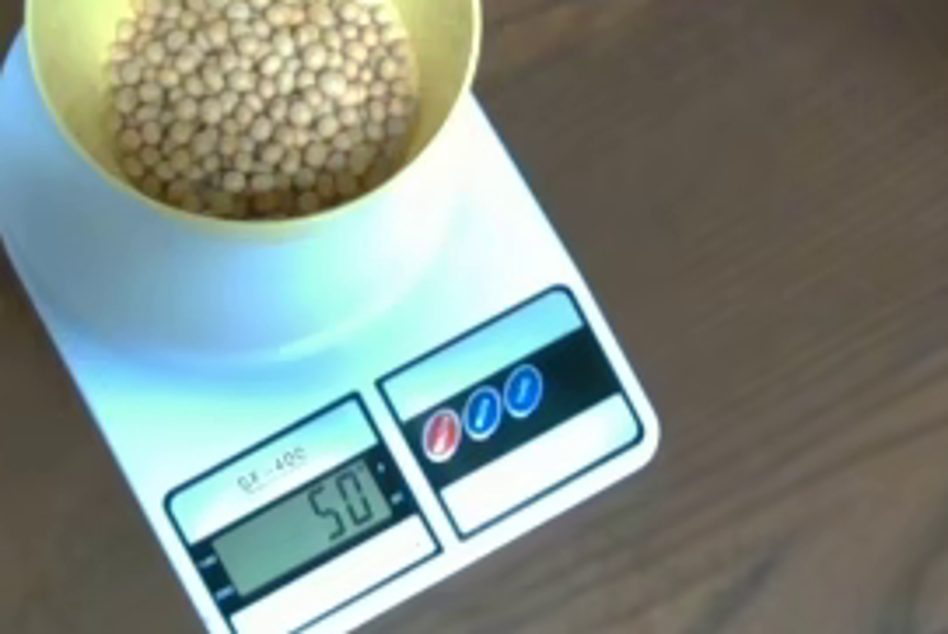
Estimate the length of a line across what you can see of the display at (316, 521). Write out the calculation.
Physical span: about 5.1 cm
Edge pixels: (229, 570), (379, 487)
Span in pixels = sqrt((379 - 229)^2 + (570 - 487)^2) = 171 px
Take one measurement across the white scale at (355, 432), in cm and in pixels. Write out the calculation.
Physical span: about 15.0 cm
Edge pixels: (81, 392), (508, 159)
Span in pixels = sqrt((508 - 81)^2 + (392 - 159)^2) = 486 px
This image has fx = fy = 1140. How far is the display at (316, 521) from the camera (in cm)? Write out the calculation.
Distance = focal length * physical span / span in pixels = 1140 * 5.1 / 171 = 34.0 cm
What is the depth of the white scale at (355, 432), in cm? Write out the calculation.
Distance = focal length * physical span / span in pixels = 1140 * 15.0 / 486 = 35.2 cm
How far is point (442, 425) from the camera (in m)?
0.345
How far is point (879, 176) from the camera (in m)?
0.382
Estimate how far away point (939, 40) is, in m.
0.391
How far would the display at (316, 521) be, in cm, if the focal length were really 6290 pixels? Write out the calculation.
Distance = focal length * physical span / span in pixels = 6290 * 5.1 / 171 = 187.6 cm
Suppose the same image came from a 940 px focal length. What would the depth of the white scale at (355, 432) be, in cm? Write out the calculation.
Distance = focal length * physical span / span in pixels = 940 * 15.0 / 486 = 29.0 cm
